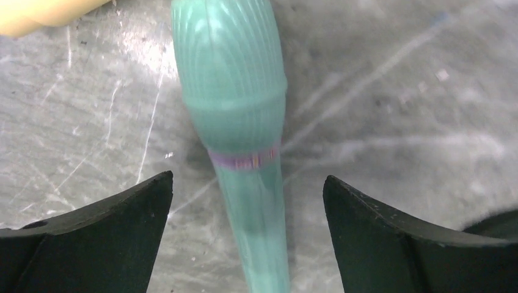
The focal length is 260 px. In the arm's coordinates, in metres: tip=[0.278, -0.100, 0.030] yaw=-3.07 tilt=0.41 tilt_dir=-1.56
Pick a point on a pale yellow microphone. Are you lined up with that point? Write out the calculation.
Pale yellow microphone: at (25, 14)
Going straight down, the gripper lands at: (247, 179)
Gap right in the image ≈ -0.085 m
Gap up in the image ≈ 0.082 m
Image right, in the arm's axes = (cos(yaw), sin(yaw)) = (cos(-3.07), sin(-3.07)) = (-0.997, -0.072)
Image up, in the arm's axes = (-sin(yaw), cos(yaw)) = (0.072, -0.997)
Move = gap right × image right + gap up × image up = -0.085 × (-0.997, -0.072) + 0.082 × (0.072, -0.997) = (0.091, -0.076) m
Goal = tip + move = (0.278, -0.100) + (0.091, -0.076) = (0.369, -0.176) m
Length of the move = √(0.091² + (-0.076)²) = 0.119 m
Lined up (within 0.02 m)? 0.119 ≥ 0.02, so no
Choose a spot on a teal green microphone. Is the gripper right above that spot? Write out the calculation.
Teal green microphone: at (225, 33)
Going straight down, the gripper lands at: (247, 179)
Gap right in the image ≈ -0.005 m
Gap up in the image ≈ 0.078 m
Image right, in the arm's axes = (cos(yaw), sin(yaw)) = (cos(-3.07), sin(-3.07)) = (-0.997, -0.072)
Image up, in the arm's axes = (-sin(yaw), cos(yaw)) = (0.072, -0.997)
Move = gap right × image right + gap up × image up = -0.005 × (-0.997, -0.072) + 0.078 × (0.072, -0.997) = (0.011, -0.077) m
Goal = tip + move = (0.278, -0.100) + (0.011, -0.077) = (0.289, -0.177) m
Length of the move = √(0.011² + (-0.077)²) = 0.078 m
Lined up (within 0.02 m)? 0.078 ≥ 0.02, so no
